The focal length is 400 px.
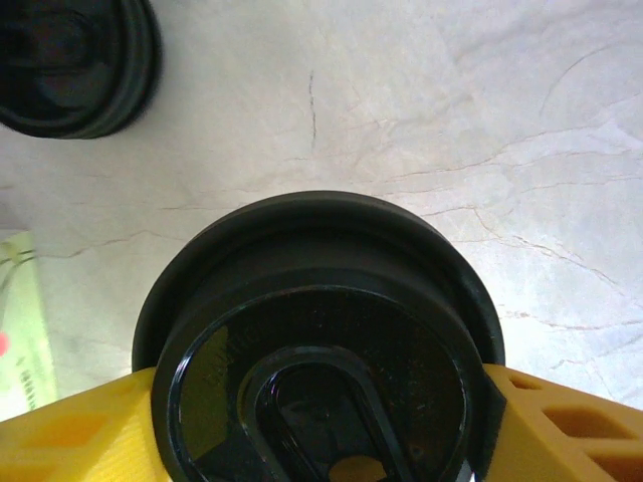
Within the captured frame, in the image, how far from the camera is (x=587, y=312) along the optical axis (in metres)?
0.263

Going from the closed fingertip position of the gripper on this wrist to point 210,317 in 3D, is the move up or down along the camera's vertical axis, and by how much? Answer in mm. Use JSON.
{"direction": "up", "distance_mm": 21}

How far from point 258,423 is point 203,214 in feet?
0.584

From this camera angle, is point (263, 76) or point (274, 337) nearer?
point (274, 337)

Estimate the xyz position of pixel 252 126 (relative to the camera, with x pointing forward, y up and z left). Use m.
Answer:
(0.229, 0.068, 0.037)

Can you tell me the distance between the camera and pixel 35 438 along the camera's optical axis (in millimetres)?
65

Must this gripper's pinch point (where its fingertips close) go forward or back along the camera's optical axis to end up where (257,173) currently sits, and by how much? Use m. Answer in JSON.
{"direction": "forward", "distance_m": 0.143}

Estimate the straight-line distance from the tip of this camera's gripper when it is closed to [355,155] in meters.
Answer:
0.167

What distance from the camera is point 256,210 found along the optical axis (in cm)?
8.9

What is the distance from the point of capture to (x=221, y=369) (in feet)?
0.257

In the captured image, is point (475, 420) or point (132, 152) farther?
point (132, 152)

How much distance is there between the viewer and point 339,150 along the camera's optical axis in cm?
23.3

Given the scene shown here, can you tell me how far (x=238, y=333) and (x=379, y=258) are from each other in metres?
0.032

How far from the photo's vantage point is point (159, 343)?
0.309 ft

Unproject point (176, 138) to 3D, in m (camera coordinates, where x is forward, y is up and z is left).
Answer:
(0.229, 0.061, 0.082)

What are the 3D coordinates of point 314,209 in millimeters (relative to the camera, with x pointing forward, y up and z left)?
(88, 7, 0)

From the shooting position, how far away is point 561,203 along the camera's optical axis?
24.5 centimetres

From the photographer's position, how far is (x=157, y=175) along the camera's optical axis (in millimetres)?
234

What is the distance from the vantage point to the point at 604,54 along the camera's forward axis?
224 mm

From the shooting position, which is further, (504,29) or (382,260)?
(504,29)

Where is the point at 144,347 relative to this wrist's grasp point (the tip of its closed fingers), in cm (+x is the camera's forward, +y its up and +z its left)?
(0.0, 1.0, 4.2)

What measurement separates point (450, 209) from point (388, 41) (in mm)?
104

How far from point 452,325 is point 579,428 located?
2.8cm

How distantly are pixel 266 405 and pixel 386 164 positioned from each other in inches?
7.14
